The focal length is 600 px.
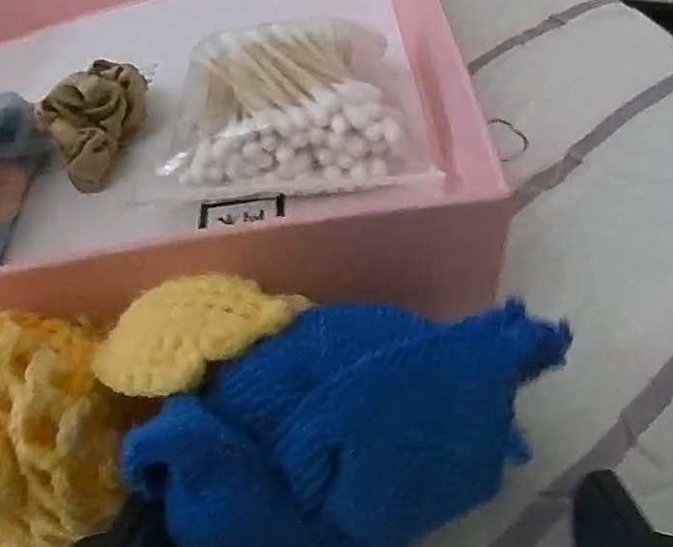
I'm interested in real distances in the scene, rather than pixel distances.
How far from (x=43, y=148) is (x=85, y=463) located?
0.15 meters

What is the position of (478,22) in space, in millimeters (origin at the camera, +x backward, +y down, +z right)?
(-241, -111, 60)

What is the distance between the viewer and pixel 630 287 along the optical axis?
0.487 ft

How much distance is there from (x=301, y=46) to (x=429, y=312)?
0.11 metres

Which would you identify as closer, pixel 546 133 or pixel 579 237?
pixel 579 237

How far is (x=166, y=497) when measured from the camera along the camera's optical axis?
92 millimetres

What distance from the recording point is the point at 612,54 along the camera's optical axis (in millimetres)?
220

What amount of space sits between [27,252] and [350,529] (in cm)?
15.6

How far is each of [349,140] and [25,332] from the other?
4.03 inches

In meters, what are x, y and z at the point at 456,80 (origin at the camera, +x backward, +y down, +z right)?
(-0.148, -0.051, 0.031)

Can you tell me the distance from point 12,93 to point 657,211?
22.9cm

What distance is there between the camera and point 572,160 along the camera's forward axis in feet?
0.60

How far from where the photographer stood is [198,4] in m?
0.29

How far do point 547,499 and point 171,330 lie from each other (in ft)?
0.28

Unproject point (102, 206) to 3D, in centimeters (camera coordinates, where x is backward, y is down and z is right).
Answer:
(-19.6, -2.4, -8.1)

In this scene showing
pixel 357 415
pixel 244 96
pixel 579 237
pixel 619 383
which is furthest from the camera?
pixel 244 96

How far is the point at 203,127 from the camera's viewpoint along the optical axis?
18.2 centimetres

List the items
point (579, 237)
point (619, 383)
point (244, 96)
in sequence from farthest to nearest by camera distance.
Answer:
point (244, 96)
point (579, 237)
point (619, 383)

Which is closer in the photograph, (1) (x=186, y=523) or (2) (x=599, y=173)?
(1) (x=186, y=523)

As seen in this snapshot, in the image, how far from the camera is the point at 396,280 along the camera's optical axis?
0.13 meters

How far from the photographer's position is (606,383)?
0.13m

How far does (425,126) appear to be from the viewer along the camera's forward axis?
191 mm

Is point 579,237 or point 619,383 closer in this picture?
point 619,383
